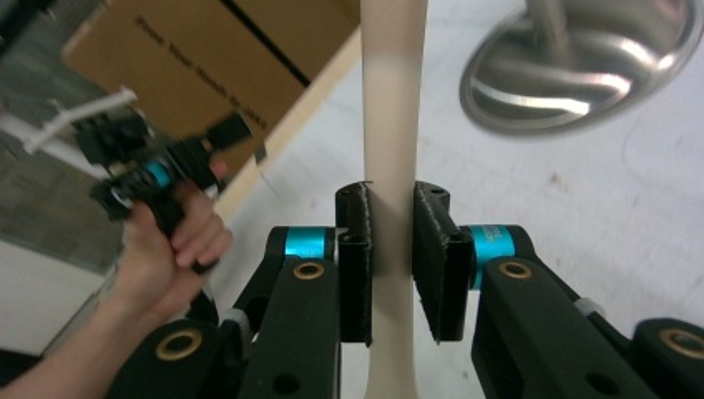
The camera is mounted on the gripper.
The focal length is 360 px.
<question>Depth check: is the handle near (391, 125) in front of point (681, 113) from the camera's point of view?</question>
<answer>Yes</answer>
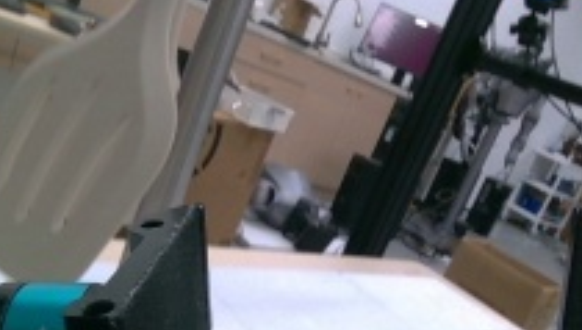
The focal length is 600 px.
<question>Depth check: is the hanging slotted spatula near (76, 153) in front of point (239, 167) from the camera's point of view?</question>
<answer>Yes</answer>
